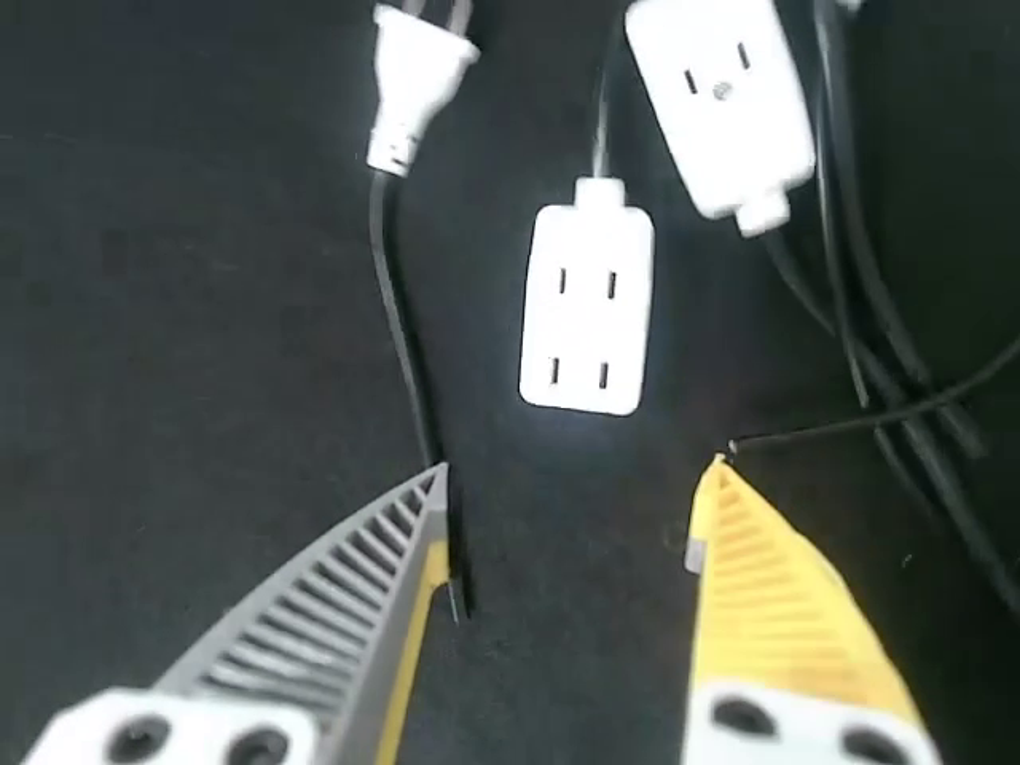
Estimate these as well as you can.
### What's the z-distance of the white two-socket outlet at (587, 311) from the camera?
approx. 7.0 in

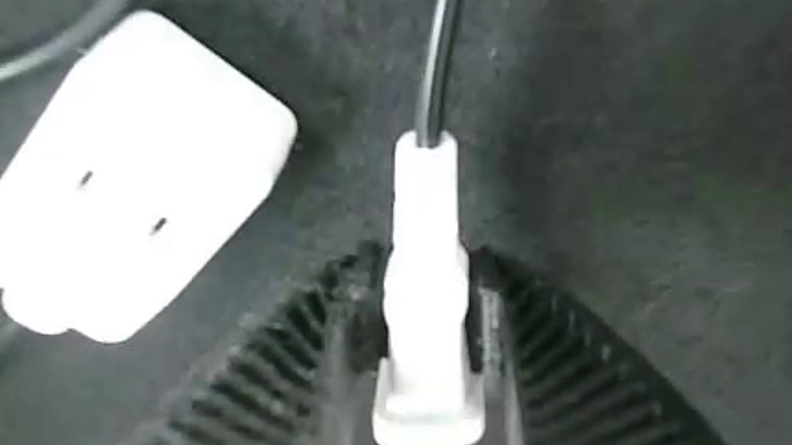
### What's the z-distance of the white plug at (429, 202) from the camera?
approx. 4.6 in

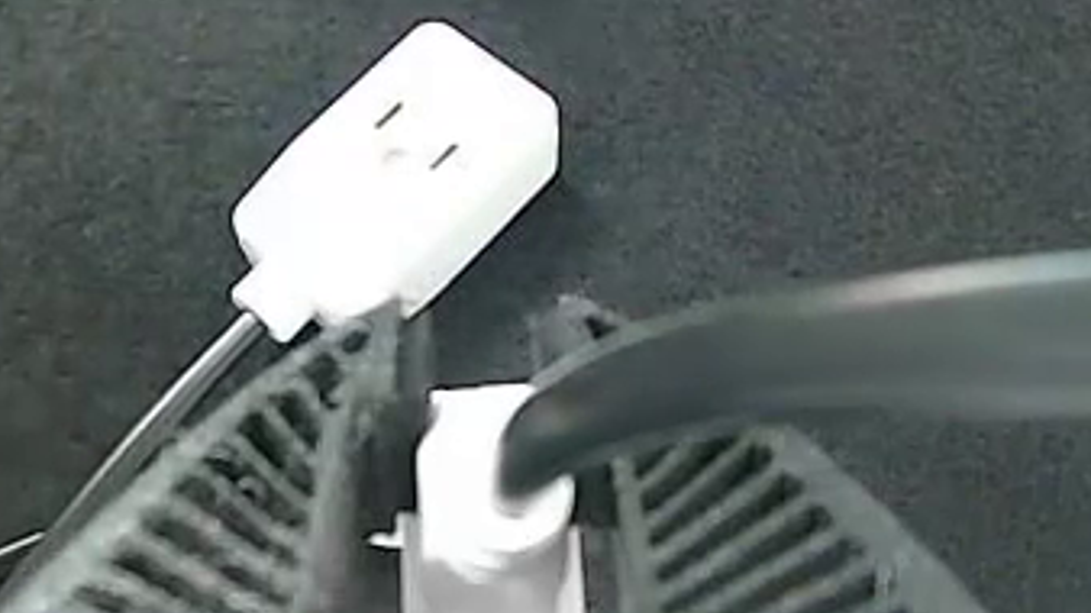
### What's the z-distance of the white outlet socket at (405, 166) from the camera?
approx. 8.8 in

